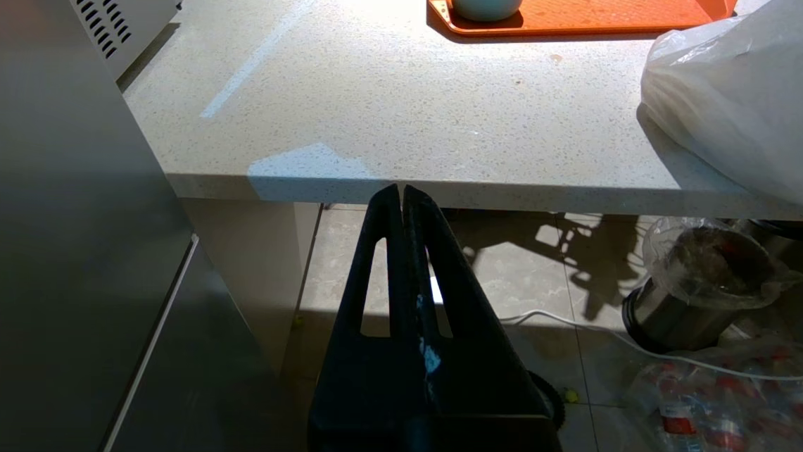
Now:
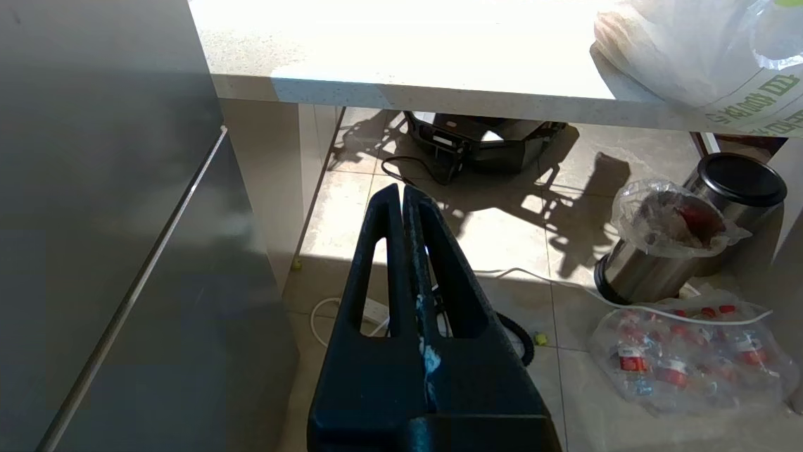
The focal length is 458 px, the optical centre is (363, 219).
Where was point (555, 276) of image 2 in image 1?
[580, 319]
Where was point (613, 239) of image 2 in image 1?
[639, 272]
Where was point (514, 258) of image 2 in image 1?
[533, 300]
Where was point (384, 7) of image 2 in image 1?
[380, 65]
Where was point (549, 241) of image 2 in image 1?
[570, 277]
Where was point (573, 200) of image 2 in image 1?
[592, 228]
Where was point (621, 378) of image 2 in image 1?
[665, 438]
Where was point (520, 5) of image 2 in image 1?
[541, 56]
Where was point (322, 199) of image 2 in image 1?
[321, 243]
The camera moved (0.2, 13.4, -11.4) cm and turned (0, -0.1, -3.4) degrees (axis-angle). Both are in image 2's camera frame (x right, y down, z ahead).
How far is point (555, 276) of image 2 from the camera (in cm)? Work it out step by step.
In image 1: (580, 319)
Lens distortion: small
Without the rotation = (580, 319) rotated by (0, 0.1, 3.4) degrees = (575, 332)
Parallax in y = 332 - 276 = 56 px
Pixels from centre = 332 - 219 = 113 px
Depth = (focal length × move down - pixels from centre × move ahead) / parallax = (458 × 13.4 - 113 × (-11.4)) / 56 = (6137.2 - (-1288.2)) / 56 = 7425.4 / 56 = 132.6 cm
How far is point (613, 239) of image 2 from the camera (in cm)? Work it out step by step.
In image 1: (639, 272)
Lens distortion: small
Without the rotation = (639, 272) rotated by (0, 0.1, 3.4) degrees = (636, 288)
Parallax in y = 288 - 239 = 49 px
Pixels from centre = 288 - 219 = 69 px
Depth = (focal length × move down - pixels from centre × move ahead) / parallax = (458 × 13.4 - 69 × (-11.4)) / 49 = (6137.2 - (-786.6)) / 49 = 6923.8 / 49 = 141.3 cm
